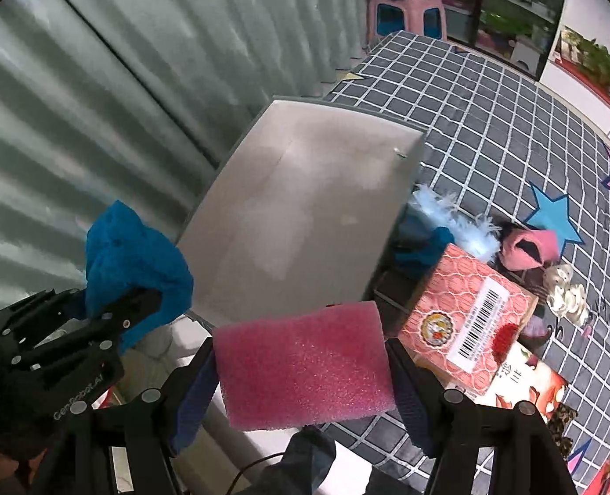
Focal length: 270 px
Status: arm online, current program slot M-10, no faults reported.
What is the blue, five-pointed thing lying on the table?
A star shape
Compare the surface at (172, 292) with the pink foam sponge at pixel (304, 365): which one is closer to the camera?
The pink foam sponge at pixel (304, 365)
camera to the white box at pixel (299, 199) distance pls
36.4 centimeters
depth of the pink carton at pixel (470, 322)
14.3 centimeters
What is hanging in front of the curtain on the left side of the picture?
It is a bunched-up blue cloth held by a black robot gripper.
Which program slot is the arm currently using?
Slot M-10
Please report how much more distance separates the camera from the checked table at pixel (496, 116) than from the point at pixel (527, 243).
11.6 centimeters
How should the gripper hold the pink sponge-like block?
Grip it gently from both sides, since squeezing too hard could squash it.
